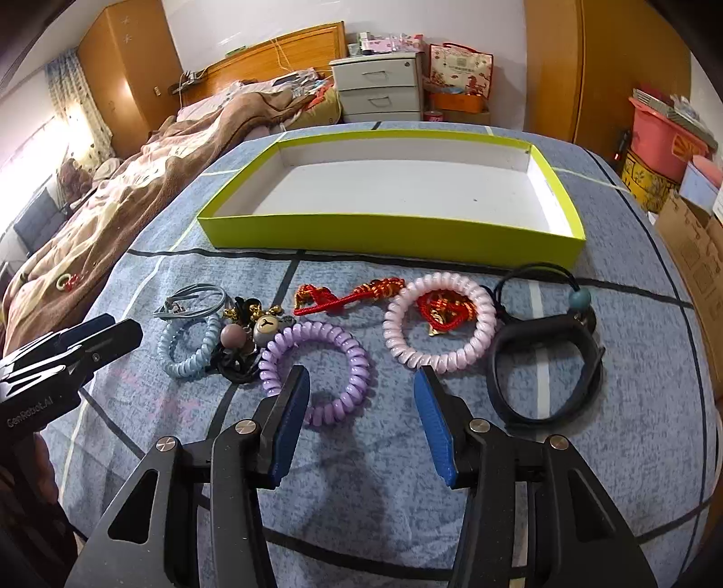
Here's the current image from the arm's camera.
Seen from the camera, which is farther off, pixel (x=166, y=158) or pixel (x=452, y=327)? My answer is pixel (x=166, y=158).
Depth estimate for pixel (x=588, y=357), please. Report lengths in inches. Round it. Somewhere near 4 inches.
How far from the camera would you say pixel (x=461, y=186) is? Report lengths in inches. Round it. Maybe 8 inches.
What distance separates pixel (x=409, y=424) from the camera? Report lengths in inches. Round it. It's 4 inches away.
